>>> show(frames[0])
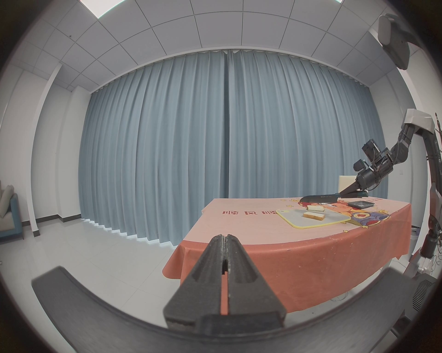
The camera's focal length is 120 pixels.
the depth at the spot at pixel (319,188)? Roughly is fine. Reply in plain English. About 1.2 m.
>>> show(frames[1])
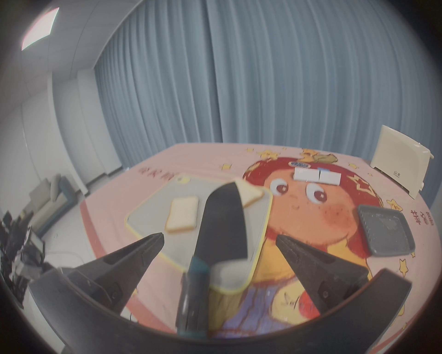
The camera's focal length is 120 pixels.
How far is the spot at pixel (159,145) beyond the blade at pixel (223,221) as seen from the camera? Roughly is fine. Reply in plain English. Roughly 1.3 m.
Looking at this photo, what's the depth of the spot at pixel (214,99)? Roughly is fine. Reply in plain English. About 0.9 m from the camera.
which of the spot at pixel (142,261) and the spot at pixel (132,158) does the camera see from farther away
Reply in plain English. The more distant is the spot at pixel (132,158).
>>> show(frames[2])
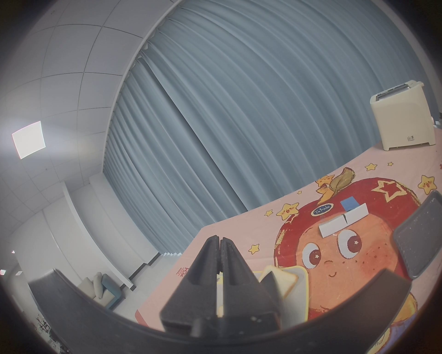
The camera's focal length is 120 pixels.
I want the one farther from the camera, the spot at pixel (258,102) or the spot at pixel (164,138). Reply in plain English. Farther: the spot at pixel (164,138)
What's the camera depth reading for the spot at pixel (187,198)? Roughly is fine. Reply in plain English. 1.4 m, roughly.
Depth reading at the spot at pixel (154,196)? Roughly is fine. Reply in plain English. Looks like 1.7 m.
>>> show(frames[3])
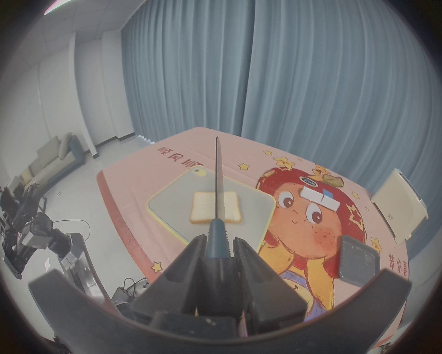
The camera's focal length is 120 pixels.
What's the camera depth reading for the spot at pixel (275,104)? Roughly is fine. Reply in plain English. About 0.8 m.
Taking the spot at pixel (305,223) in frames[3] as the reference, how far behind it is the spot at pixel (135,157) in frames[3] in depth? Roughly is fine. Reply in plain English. 0.2 m more distance.
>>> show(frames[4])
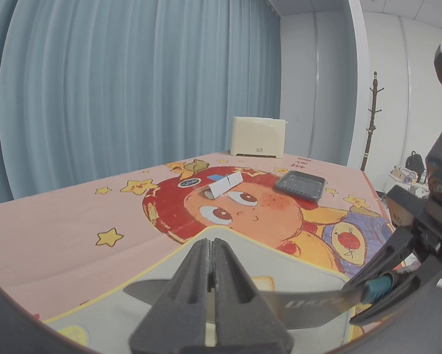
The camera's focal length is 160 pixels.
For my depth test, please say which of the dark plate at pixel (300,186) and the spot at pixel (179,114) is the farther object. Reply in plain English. The spot at pixel (179,114) is further away.
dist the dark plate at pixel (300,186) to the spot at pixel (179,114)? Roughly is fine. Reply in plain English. The distance is about 0.9 m.
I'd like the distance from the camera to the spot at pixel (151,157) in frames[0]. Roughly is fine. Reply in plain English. 1.4 m.
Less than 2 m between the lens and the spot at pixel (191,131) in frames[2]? yes
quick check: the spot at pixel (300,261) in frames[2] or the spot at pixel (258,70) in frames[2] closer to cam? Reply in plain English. The closer one is the spot at pixel (300,261) in frames[2].
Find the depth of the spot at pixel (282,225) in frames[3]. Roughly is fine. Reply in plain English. It's about 0.2 m away.
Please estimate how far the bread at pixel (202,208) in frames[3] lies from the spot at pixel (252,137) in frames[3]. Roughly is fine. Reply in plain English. Roughly 1.0 m.
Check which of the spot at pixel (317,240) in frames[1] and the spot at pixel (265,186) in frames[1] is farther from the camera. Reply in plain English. My answer is the spot at pixel (265,186) in frames[1].
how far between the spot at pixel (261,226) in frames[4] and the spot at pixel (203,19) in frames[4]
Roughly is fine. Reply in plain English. Straight line: 1.4 m.
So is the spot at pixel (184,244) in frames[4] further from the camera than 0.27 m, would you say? no
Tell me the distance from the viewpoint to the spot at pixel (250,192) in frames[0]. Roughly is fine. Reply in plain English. Depth: 1.2 m.
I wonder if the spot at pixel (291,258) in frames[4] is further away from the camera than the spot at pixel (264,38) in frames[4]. no
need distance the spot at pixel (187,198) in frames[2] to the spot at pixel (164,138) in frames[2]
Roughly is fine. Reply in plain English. It comes to 0.7 m.
